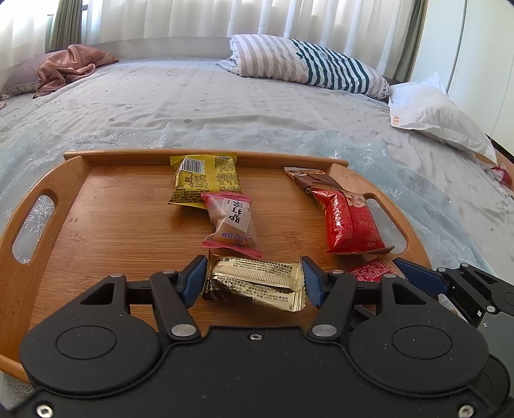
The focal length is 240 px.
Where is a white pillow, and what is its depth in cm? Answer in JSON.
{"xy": [418, 106], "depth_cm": 73.8}
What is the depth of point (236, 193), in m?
0.218
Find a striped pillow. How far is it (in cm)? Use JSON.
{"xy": [257, 55], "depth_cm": 87.7}
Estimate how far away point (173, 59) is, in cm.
109.5
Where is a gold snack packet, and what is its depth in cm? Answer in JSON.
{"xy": [199, 174], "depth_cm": 22.9}
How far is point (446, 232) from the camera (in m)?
0.261
